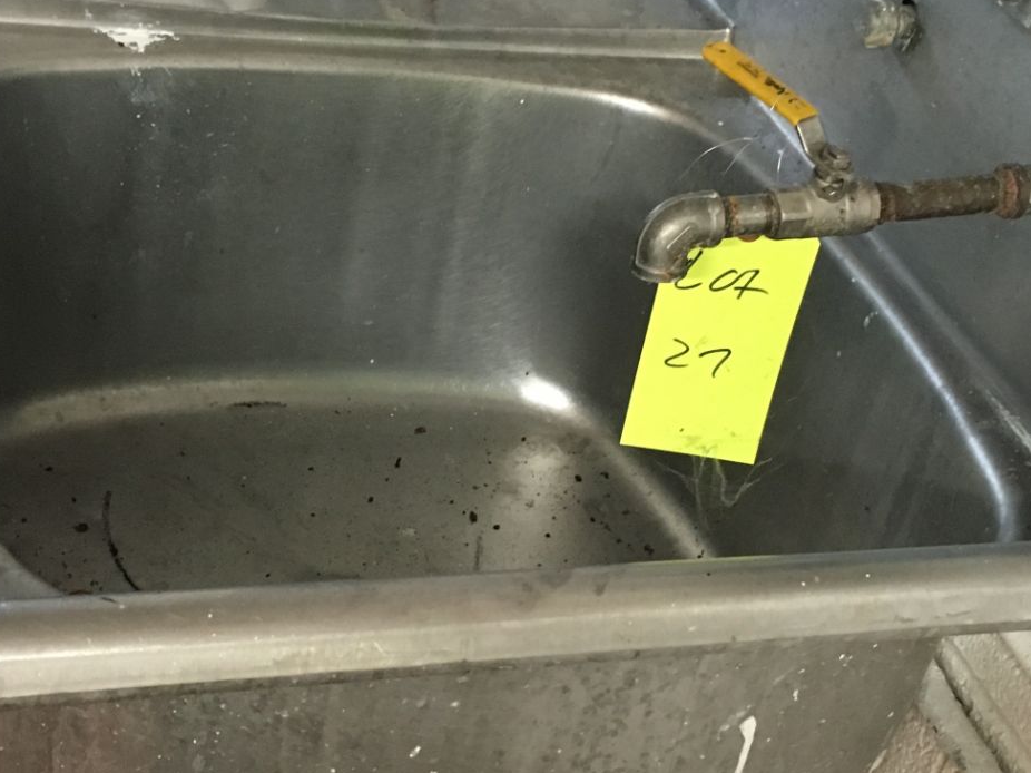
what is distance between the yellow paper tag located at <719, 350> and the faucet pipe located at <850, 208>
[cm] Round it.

12

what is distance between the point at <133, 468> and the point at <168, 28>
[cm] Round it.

26

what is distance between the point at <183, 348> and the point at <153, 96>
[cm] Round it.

18

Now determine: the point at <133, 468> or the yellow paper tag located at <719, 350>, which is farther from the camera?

point at <133, 468>

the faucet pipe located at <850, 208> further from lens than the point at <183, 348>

No.

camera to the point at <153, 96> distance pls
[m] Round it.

1.43

